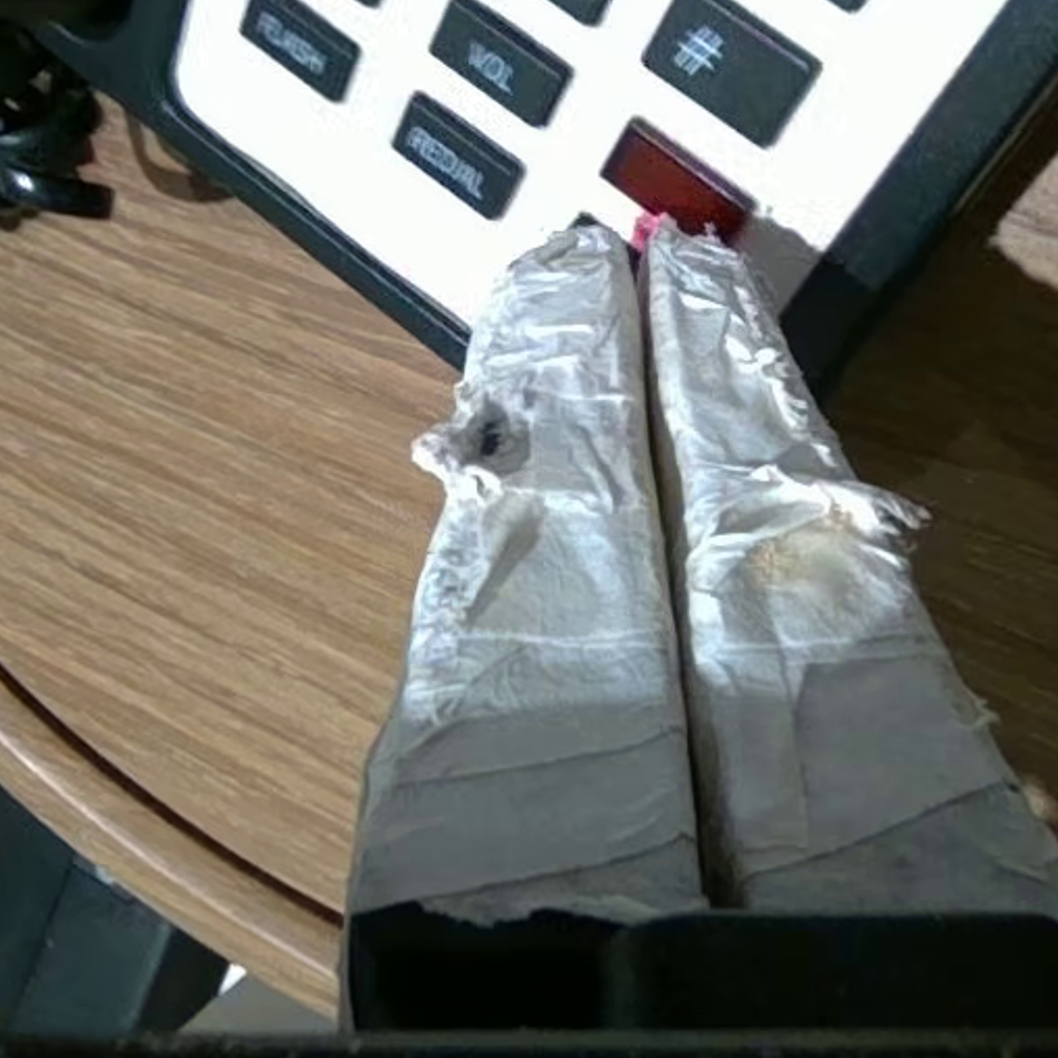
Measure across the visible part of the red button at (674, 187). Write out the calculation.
True size ≈ 1.4 cm
Edge pixels: (616, 146), (738, 233)
Apparent size = √((738 - 616)² + (233 - 146)²) = 150 px
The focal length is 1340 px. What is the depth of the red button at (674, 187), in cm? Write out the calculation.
Depth = focal length × true size / apparent size = 1340 × 1.4 / 150 = 12.5 cm
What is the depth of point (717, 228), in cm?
12.6
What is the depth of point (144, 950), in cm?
46.1
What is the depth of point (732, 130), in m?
0.121
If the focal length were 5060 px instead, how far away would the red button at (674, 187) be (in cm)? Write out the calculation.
Depth = focal length × true size / apparent size = 5060 × 1.4 / 150 = 47.2 cm
